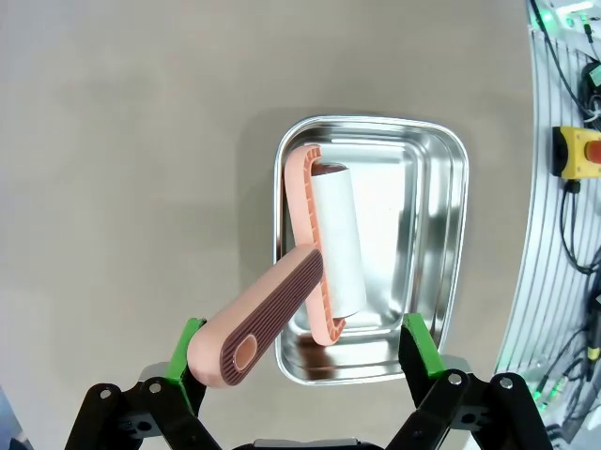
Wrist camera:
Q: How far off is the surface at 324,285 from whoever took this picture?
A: about 0.220 m
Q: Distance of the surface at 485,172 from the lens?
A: about 0.266 m
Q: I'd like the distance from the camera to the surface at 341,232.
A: about 0.218 m
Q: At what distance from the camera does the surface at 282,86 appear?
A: about 0.236 m
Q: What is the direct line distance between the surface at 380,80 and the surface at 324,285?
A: about 0.160 m
